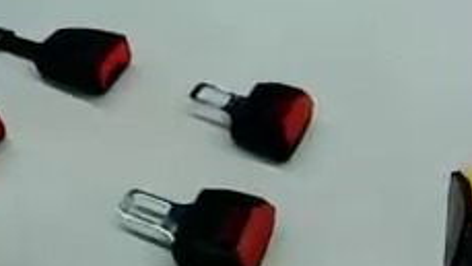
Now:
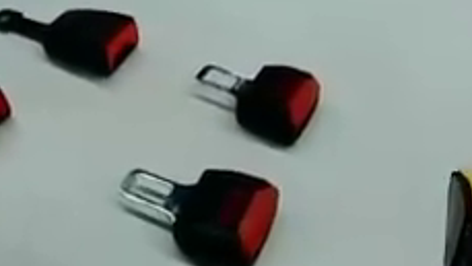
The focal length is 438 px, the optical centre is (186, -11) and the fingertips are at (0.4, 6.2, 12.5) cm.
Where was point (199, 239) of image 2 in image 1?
[197, 257]
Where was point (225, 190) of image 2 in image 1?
[223, 208]
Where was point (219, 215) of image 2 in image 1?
[217, 233]
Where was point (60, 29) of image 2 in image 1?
[53, 48]
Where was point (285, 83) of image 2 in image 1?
[279, 100]
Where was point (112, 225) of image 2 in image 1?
[110, 244]
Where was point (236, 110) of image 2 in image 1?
[230, 127]
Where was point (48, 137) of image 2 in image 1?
[44, 158]
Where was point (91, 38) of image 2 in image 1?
[84, 57]
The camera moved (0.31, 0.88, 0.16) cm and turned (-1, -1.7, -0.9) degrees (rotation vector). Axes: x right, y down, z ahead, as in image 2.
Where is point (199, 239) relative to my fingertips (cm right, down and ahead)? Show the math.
Same point in image 1: (197, 257)
Lens distortion: too large to triangulate
Estimated depth: about 20.0 cm
Right of the camera: about 0.7 cm
Down from the camera: about 12.9 cm
From the fingertips = (right, down, depth) - fingertips = (0.7, 12.9, 20.0) - (0.4, 6.2, 12.5) = (0.3, 6.7, 7.5) cm
Is that point where the fingertips would close? no
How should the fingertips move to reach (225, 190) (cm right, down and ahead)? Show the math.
Same point in image 1: (223, 208)
Lens distortion: too large to triangulate
Estimated depth: about 22.2 cm
Right of the camera: about 2.2 cm
Down from the camera: about 11.0 cm
From the fingertips = (right, down, depth) - fingertips = (2.2, 11.0, 22.2) - (0.4, 6.2, 12.5) = (1.8, 4.8, 9.7) cm
Is that point where the fingertips would close? no
